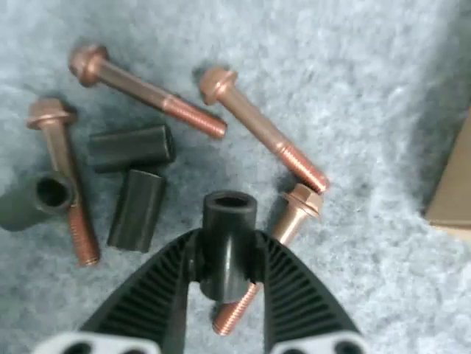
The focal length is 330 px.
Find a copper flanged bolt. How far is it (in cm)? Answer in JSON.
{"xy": [216, 84], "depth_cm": 14.1}
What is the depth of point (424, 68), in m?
0.157
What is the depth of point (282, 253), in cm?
11.2
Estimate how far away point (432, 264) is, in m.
0.150
